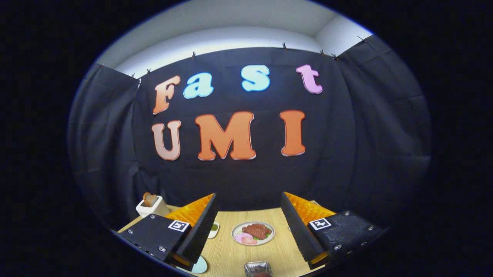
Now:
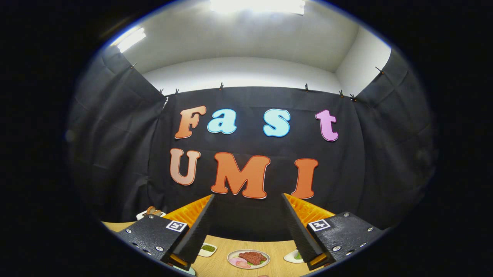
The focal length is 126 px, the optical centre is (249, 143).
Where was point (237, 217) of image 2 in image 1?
[232, 182]
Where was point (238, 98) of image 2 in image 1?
[212, 61]
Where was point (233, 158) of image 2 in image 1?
[214, 119]
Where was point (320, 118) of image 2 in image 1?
[301, 72]
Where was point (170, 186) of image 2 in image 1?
[160, 165]
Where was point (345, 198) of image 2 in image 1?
[338, 154]
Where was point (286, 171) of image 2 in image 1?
[272, 125]
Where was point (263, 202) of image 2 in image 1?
[254, 162]
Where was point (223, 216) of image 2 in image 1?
[217, 184]
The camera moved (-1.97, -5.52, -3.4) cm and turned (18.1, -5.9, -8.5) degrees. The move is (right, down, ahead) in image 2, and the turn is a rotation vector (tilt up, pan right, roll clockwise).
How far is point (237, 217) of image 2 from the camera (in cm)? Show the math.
In image 1: (232, 182)
Lens distortion: too large to triangulate
Depth by eye ≈ 67.4 cm
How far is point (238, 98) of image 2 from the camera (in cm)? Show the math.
In image 1: (212, 61)
Lens distortion: too large to triangulate
Depth by eye ≈ 94.0 cm
